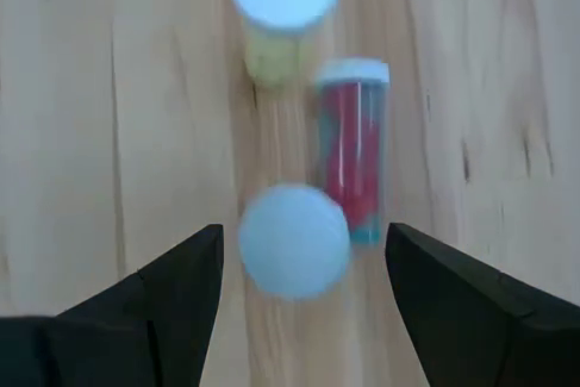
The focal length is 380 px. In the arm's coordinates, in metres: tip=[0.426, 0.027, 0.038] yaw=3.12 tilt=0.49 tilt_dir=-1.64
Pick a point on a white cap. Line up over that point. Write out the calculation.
White cap: pixel (293, 242)
Going straight down, the gripper lands at: (308, 239)
Gap right in the picture ≈ -0.006 m
Gap up in the picture ≈ 0.000 m
Picture right, in the arm's axes = (cos(yaw), sin(yaw)) = (cos(3.12), sin(3.12)) = (-1.000, 0.022)
Picture up, in the arm's axes = (-sin(yaw), cos(yaw)) = (-0.022, -1.000)
Move = gap right × picture right + gap up × picture up = -0.006 × (-1.000, 0.022) + 0.000 × (-0.022, -1.000) = (0.006, 0.000) m
Goal = tip + move = (0.426, 0.027) + (0.006, 0.000) = (0.432, 0.027) m
Length of the move = √(0.006² + 0.000²) = 0.006 m
Already lined up (within 0.02 m)? 0.006 < 0.02, so yes
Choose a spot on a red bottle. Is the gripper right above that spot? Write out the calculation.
Red bottle: pixel (353, 150)
Going straight down, the gripper lands at: (308, 239)
Gap right in the picture ≈ 0.018 m
Gap up in the picture ≈ 0.030 m
Picture right, in the arm's axes = (cos(yaw), sin(yaw)) = (cos(3.12), sin(3.12)) = (-1.000, 0.022)
Picture up, in the arm's axes = (-sin(yaw), cos(yaw)) = (-0.022, -1.000)
Move = gap right × picture right + gap up × picture up = 0.018 × (-1.000, 0.022) + 0.030 × (-0.022, -1.000) = (-0.019, -0.030) m
Goal = tip + move = (0.426, 0.027) + (-0.019, -0.030) = (0.407, -0.003) m
Length of the move = √((-0.019)² + (-0.030)²) = 0.036 m
Lined up (within 0.02 m)? 0.036 ≥ 0.02, so no
